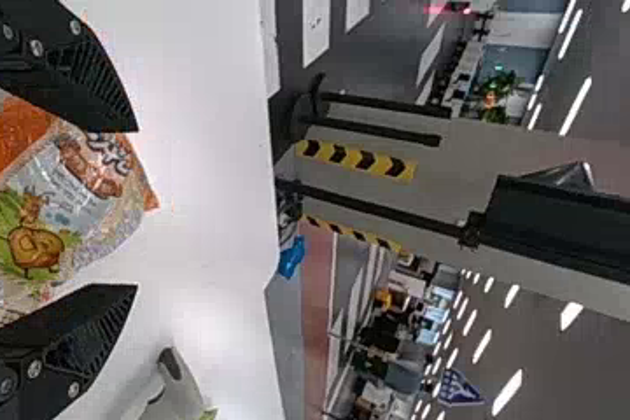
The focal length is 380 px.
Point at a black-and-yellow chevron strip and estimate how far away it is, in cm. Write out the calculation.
Location: (356, 160)
Opposite edges: (296, 146), (414, 172)
Size in pixels = sqrt((414 - 296)**2 + (172 - 146)**2) = 121 px
True size ~ 77.5 cm
Depth = focal length * true size / size in pixels = 380 * 77.5 / 121 = 243.4 cm
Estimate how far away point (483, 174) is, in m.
2.232
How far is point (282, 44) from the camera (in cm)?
207.7
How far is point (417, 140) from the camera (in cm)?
214.3
